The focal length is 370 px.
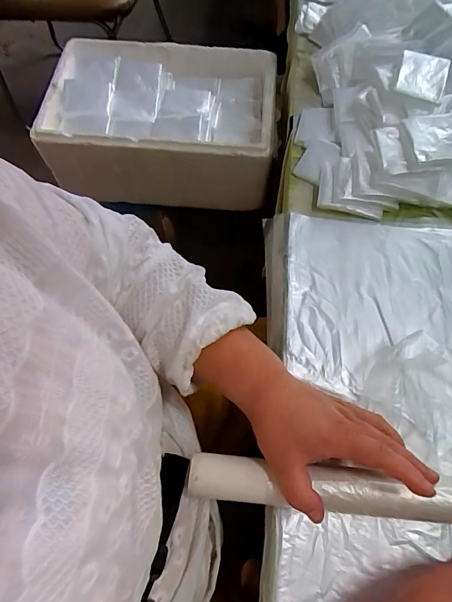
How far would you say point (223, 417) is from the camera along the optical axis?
49.5cm

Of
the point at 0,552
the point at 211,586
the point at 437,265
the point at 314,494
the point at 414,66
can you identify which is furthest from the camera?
the point at 414,66

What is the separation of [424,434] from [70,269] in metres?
0.376

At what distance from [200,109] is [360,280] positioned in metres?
0.439

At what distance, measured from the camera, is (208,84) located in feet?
2.396

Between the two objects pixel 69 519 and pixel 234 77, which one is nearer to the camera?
pixel 69 519

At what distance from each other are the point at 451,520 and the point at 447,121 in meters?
0.463

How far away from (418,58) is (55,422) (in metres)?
0.633

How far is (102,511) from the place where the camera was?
0.242 metres

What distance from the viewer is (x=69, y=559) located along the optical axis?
0.211 m

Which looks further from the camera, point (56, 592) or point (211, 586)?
point (211, 586)

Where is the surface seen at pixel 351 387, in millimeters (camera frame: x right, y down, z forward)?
(139, 96, 412)

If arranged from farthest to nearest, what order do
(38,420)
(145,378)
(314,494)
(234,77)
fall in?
(234,77) → (145,378) → (314,494) → (38,420)

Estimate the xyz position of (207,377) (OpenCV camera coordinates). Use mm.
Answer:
(-19, 75, 366)

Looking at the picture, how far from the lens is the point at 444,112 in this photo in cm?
49.4

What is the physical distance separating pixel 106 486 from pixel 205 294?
0.182m

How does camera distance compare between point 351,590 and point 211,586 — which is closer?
point 351,590

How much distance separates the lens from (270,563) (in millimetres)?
352

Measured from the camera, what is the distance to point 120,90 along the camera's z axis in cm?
69.9

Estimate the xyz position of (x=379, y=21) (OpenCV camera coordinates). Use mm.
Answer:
(245, -446, 595)

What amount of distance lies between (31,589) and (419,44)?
0.740 metres

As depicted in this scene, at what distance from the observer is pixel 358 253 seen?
472mm

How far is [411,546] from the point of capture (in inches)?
13.96
